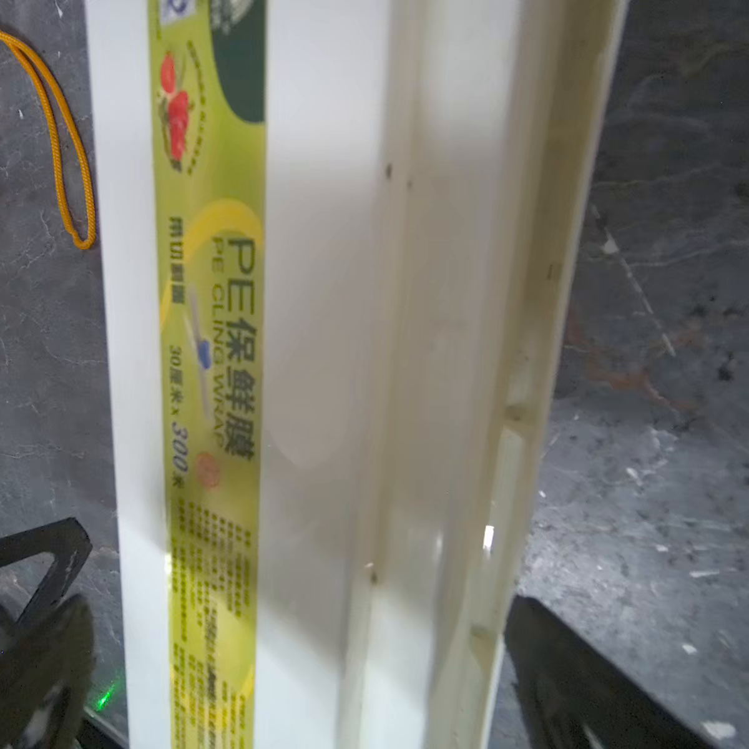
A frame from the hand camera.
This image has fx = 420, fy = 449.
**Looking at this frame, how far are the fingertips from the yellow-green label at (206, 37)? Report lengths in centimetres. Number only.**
11.1

